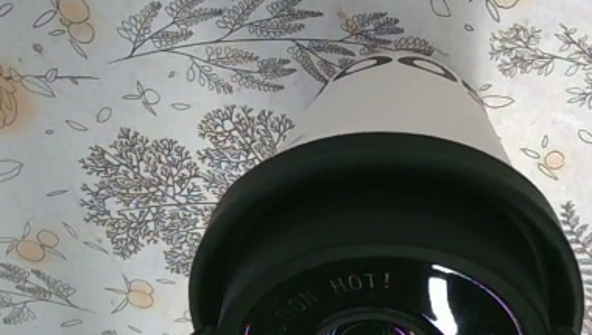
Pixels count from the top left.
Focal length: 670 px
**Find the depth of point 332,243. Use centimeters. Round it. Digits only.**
12

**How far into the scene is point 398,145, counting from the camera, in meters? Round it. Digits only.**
0.13

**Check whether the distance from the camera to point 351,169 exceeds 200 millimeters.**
No.

